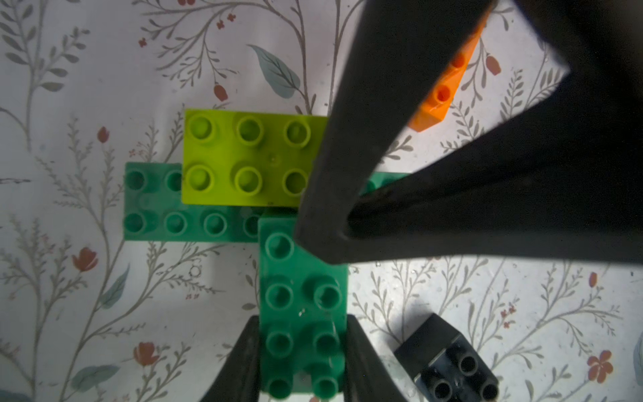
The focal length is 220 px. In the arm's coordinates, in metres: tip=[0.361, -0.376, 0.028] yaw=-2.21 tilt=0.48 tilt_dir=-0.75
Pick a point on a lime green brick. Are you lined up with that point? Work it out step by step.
Lime green brick: at (250, 156)
Where the gripper would land: (306, 325)
Gap right in the image: about -0.020 m
Gap up in the image: about 0.064 m
Image right, in the arm's axes = (cos(yaw), sin(yaw)) = (cos(-2.21), sin(-2.21)) = (-0.597, -0.803)
Image up, in the arm's axes = (-sin(yaw), cos(yaw)) = (0.803, -0.597)
Move = gap right * image right + gap up * image up = -0.020 * (-0.597, -0.803) + 0.064 * (0.803, -0.597) = (0.063, -0.022) m
Goal = tip + move = (0.361, -0.376) + (0.063, -0.022) = (0.424, -0.398) m
Distance to move = sqrt(0.063^2 + (-0.022)^2) = 0.067 m
Lined up (within 0.02 m)? 0.067 >= 0.02, so no
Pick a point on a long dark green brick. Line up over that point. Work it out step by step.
Long dark green brick: at (156, 208)
Where the gripper would land: (306, 325)
Gap right in the image: about -0.063 m
Gap up in the image: about 0.046 m
Image right, in the arm's axes = (cos(yaw), sin(yaw)) = (cos(-2.21), sin(-2.21)) = (-0.597, -0.803)
Image up, in the arm's axes = (-sin(yaw), cos(yaw)) = (0.803, -0.597)
Move = gap right * image right + gap up * image up = -0.063 * (-0.597, -0.803) + 0.046 * (0.803, -0.597) = (0.075, 0.023) m
Goal = tip + move = (0.361, -0.376) + (0.075, 0.023) = (0.436, -0.353) m
Distance to move = sqrt(0.075^2 + 0.023^2) = 0.078 m
Lined up already (within 0.02 m)? 0.078 >= 0.02, so no
